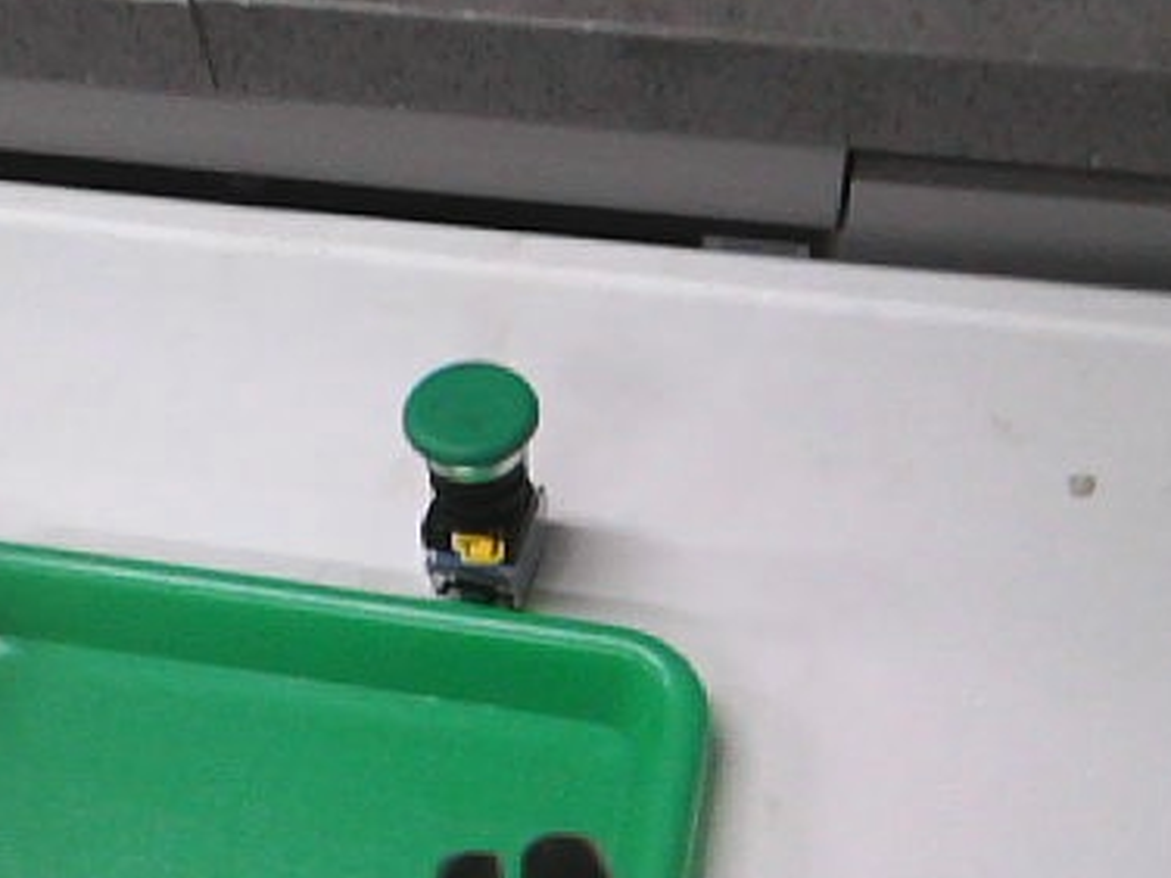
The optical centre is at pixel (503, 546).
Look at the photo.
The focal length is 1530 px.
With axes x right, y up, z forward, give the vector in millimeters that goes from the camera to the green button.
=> (-10, 37, 421)
